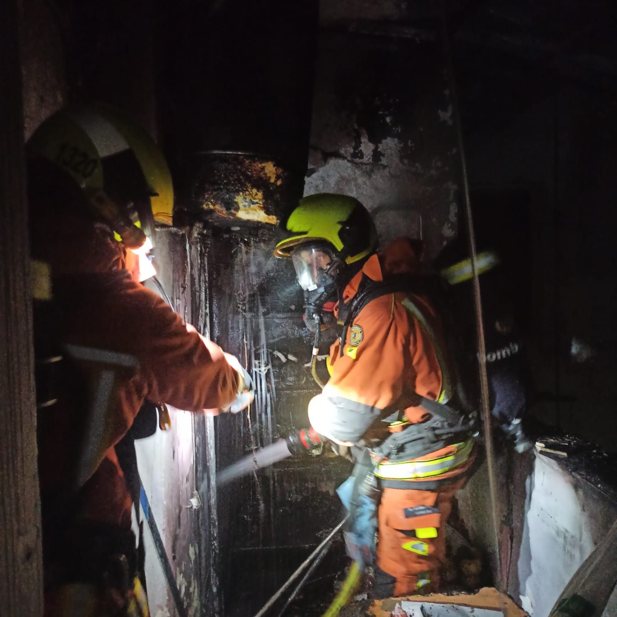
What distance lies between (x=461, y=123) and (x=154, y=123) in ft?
9.45

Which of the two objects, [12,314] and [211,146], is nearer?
[12,314]

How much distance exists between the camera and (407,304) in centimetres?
254

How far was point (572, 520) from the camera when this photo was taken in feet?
7.79

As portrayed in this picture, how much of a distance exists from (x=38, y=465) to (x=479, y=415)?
8.69 ft

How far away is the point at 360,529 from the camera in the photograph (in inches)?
123

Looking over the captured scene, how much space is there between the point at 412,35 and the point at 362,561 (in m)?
4.66

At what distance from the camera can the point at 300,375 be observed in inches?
141

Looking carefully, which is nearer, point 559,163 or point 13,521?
point 13,521

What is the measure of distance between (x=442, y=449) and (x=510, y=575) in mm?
1491

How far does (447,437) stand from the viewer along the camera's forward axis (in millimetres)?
2689

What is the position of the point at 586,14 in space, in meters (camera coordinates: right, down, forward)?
(2.02, -2.14, 2.73)

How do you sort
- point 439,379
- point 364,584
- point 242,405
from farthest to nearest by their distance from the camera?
point 364,584
point 439,379
point 242,405

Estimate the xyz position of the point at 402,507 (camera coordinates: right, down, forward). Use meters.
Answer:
(0.67, 1.43, 2.70)

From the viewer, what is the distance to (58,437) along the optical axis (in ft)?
3.93

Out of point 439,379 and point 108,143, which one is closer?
point 108,143

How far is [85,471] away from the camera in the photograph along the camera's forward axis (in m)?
1.36

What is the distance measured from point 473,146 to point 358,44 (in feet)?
4.80

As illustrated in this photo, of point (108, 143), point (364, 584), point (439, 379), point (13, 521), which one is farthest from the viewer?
point (364, 584)

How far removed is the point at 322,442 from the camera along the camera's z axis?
118 inches

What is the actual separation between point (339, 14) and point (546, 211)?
2547 mm

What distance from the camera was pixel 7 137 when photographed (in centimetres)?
88

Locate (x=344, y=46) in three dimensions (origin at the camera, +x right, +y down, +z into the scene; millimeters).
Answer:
(328, -2356, 3391)
